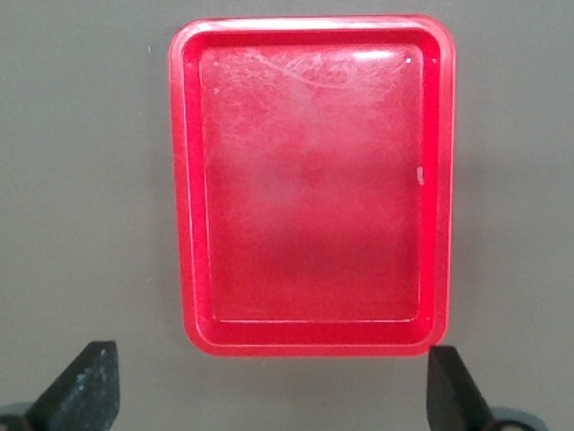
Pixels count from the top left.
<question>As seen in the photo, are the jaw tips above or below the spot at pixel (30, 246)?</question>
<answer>below</answer>
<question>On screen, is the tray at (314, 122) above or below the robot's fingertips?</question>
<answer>above</answer>
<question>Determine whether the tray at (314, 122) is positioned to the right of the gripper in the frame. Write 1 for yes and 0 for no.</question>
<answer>1</answer>
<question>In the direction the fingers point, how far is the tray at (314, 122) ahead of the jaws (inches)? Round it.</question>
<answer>around 15 in</answer>
